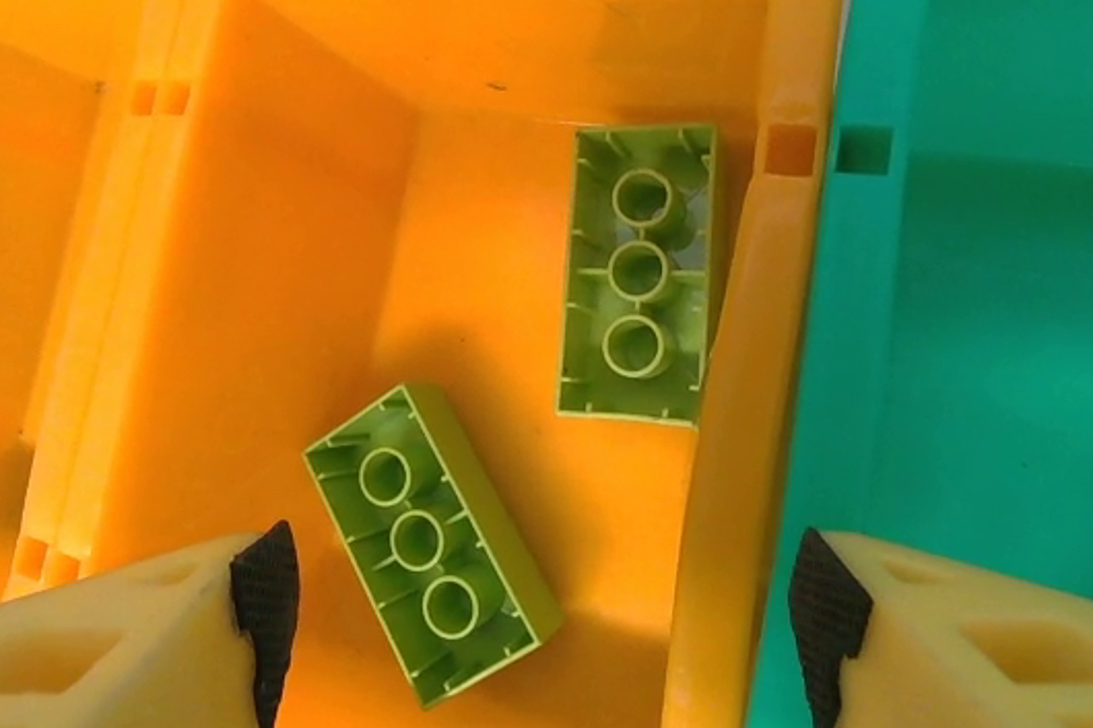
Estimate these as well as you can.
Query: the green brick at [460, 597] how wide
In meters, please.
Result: Roughly 0.035 meters.
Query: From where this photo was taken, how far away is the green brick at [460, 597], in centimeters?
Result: Around 18.0 centimeters.
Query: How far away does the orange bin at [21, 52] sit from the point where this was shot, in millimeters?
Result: Depth: 238 millimeters.
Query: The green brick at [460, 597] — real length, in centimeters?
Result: That's around 6.3 centimeters.
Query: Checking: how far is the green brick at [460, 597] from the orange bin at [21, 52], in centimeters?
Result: About 20.1 centimeters, straight-line.
